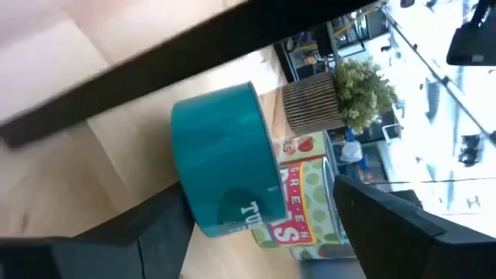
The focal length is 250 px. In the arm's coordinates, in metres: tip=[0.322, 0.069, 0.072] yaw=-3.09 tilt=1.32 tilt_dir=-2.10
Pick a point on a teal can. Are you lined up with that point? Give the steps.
Teal can: at (225, 155)
Where the gripper would land if lowered straight down: (129, 209)
Gap right in the image ≈ -0.025 m (measured parallel to the ground, though from here the point appears right of the landing spot)
Gap up in the image ≈ 0.003 m
Image right, in the arm's axes = (cos(yaw), sin(yaw)) = (cos(-3.09), sin(-3.09)) = (-0.999, -0.052)
Image up, in the arm's axes = (-sin(yaw), cos(yaw)) = (0.052, -0.999)
Move = gap right * image right + gap up * image up = -0.025 * (-0.999, -0.052) + 0.003 * (0.052, -0.999) = (0.025, -0.002) m
New position = tip + move = (0.322, 0.069) + (0.025, -0.002) = (0.347, 0.067) m
Length of the move = sqrt(0.025^2 + (-0.002)^2) = 0.025 m
Lined up (within 0.02 m)? 0.025 >= 0.02, so no
